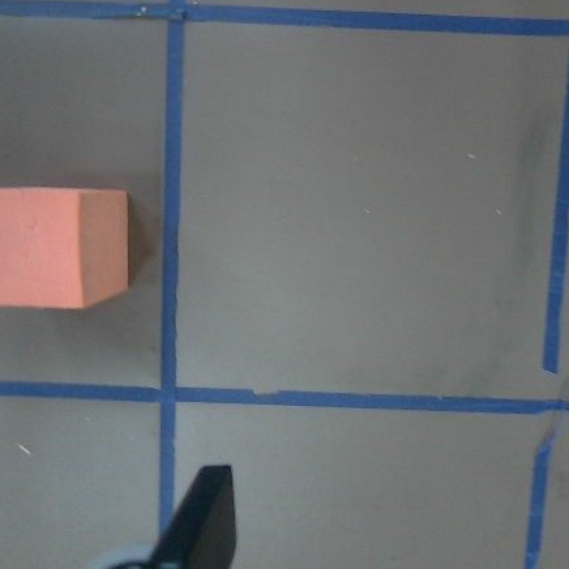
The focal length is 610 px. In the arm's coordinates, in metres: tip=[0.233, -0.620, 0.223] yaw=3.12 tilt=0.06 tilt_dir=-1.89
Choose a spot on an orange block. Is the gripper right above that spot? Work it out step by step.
Orange block: pixel (51, 246)
Where the gripper would land: (385, 331)
Error right in the image: about -0.176 m
Error up in the image: about 0.061 m
Image right, in the arm's axes = (cos(yaw), sin(yaw)) = (cos(3.12), sin(3.12)) = (-1.000, 0.022)
Image up, in the arm's axes = (-sin(yaw), cos(yaw)) = (-0.022, -1.000)
Move = error right * image right + error up * image up = -0.176 * (-1.000, 0.022) + 0.061 * (-0.022, -1.000) = (0.175, -0.065) m
Target = tip + move = (0.233, -0.620) + (0.175, -0.065) = (0.408, -0.685) m
Length of the move = sqrt(0.175^2 + (-0.065)^2) = 0.187 m
Lined up (within 0.02 m)? 0.187 >= 0.02, so no
